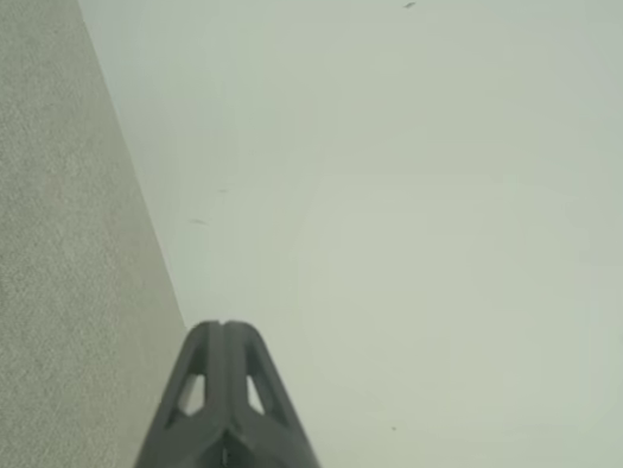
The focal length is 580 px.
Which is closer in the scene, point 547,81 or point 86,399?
point 86,399

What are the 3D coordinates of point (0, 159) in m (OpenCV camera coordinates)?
(-0.127, -0.032, 0.223)

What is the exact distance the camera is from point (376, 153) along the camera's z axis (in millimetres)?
652

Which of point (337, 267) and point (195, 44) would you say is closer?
point (195, 44)

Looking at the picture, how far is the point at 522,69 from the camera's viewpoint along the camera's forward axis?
628 mm

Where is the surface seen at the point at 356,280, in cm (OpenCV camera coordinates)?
(5.4, 5.9, 72.0)

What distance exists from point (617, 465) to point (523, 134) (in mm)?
551

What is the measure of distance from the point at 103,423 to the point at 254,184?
0.410 meters

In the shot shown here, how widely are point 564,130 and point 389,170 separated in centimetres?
17.5

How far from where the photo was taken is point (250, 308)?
0.720m

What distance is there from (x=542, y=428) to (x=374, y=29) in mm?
597

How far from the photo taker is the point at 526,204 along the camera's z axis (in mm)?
692

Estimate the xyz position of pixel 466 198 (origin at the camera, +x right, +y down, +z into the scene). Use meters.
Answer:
(0.168, -0.035, 0.685)

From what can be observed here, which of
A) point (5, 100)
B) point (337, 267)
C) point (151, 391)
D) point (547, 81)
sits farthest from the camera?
point (337, 267)

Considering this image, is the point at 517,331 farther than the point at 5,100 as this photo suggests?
Yes

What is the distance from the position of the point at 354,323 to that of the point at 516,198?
0.232 m

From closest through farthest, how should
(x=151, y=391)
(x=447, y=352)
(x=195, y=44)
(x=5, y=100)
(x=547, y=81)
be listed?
(x=5, y=100) < (x=151, y=391) < (x=195, y=44) < (x=547, y=81) < (x=447, y=352)

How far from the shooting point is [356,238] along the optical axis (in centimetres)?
69.4

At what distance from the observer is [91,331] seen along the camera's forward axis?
0.278m

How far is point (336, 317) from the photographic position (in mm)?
742

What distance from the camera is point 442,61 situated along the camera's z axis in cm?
61.9

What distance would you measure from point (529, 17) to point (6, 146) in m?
0.522

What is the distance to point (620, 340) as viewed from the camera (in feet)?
2.560
